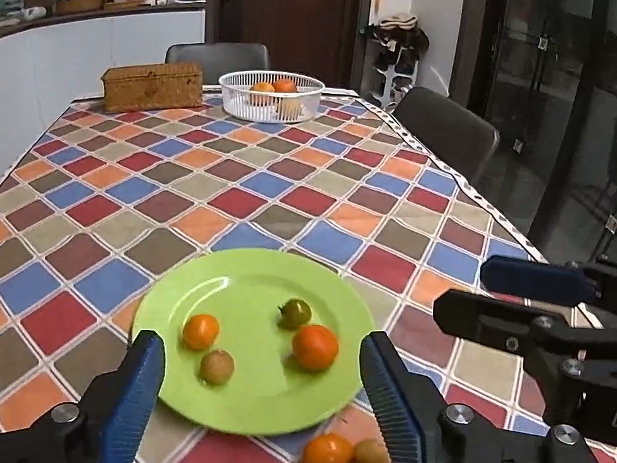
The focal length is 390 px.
Query: What's the actual width across the large orange near (314, 344)?
(A) 1.2 centimetres
(B) 2.2 centimetres
(C) 0.7 centimetres
(D) 3.9 centimetres
Result: D
Query: Work out which of the woven brown box and the green plate is closer to the camera.
(A) the green plate
(B) the woven brown box
Result: A
